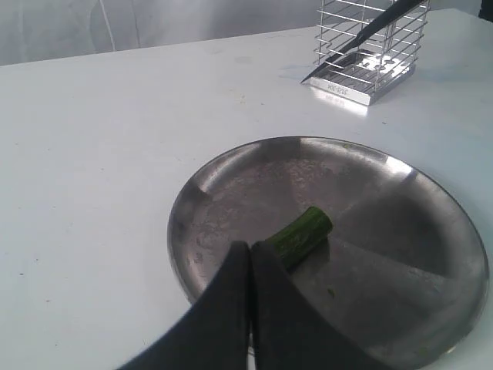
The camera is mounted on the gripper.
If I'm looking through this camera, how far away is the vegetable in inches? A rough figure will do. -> 12 inches
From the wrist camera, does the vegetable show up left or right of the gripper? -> Right
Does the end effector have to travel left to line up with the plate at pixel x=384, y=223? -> No
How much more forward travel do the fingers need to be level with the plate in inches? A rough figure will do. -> 8 inches
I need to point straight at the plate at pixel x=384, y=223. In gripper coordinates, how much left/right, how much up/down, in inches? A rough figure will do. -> Right 5 inches; down 4 inches
